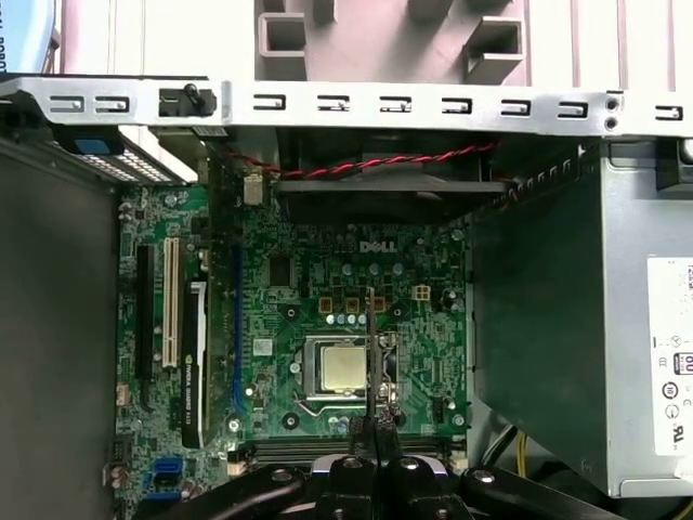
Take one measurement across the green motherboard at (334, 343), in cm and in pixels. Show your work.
Real size: about 24.2 cm
Endpoints: (118, 343), (465, 343)
Size in the image = 465 - 118 = 347 px
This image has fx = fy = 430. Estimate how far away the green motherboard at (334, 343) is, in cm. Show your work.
Depth = focal length * real size / size in the image = 430 * 24.2 / 347 = 30.0 cm
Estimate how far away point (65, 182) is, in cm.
24.3
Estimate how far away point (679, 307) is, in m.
0.169
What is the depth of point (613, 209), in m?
0.170
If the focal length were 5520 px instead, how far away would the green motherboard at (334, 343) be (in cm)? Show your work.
Depth = focal length * real size / size in the image = 5520 * 24.2 / 347 = 385.0 cm
